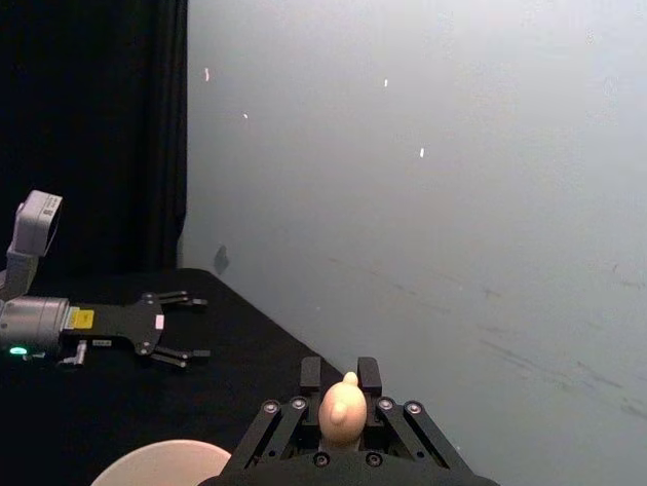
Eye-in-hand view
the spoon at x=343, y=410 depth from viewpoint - 12.8 cm
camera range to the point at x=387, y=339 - 58.0 cm
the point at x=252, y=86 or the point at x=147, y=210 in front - the point at x=252, y=86
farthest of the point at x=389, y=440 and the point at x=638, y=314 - the point at x=638, y=314
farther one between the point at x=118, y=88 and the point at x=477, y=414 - the point at x=118, y=88
